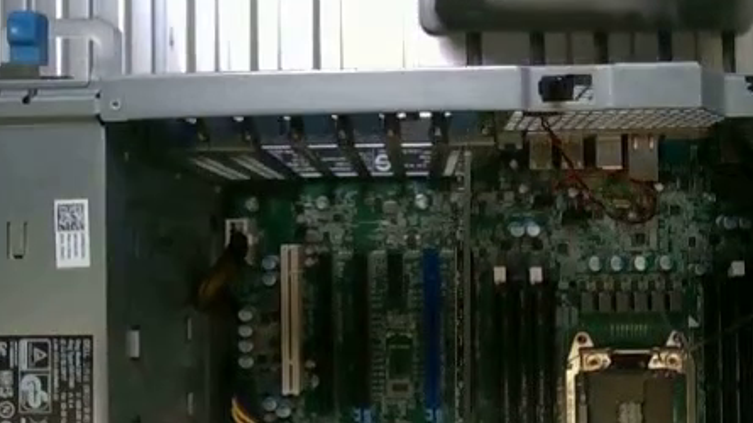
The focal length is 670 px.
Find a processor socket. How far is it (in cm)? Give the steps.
Position in the image: (628, 395)
Opposite edges: (565, 419), (694, 415)
Size in the image = sqrt((694 - 565)^2 + (419 - 415)^2) = 129 px
Real size ≈ 7.6 cm
Depth = focal length * real size / size in the image = 670 * 7.6 / 129 = 39.5 cm
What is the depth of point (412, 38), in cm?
41.8
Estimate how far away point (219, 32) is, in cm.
41.8
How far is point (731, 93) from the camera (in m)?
0.26
